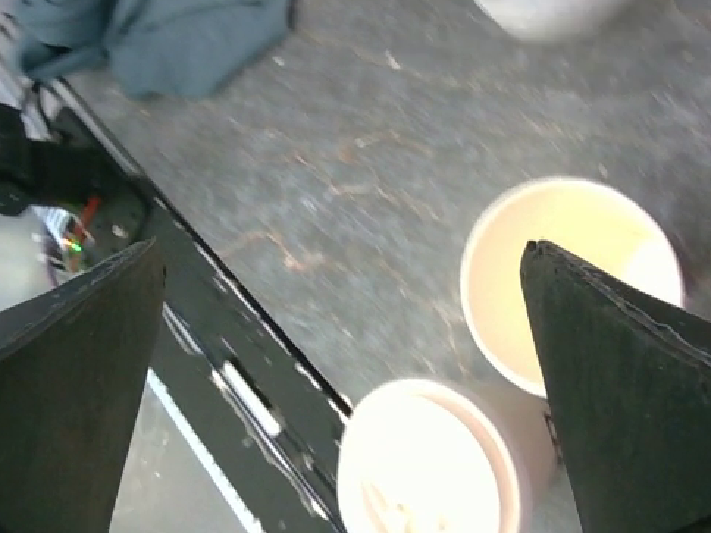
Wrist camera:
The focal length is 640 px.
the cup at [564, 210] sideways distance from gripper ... right by 9.5 centimetres
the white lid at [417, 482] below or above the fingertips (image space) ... below
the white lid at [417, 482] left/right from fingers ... right by 3.2 centimetres
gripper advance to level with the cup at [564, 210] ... 8.2 centimetres
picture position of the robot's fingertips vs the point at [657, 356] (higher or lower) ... higher
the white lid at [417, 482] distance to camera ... 27.4 centimetres
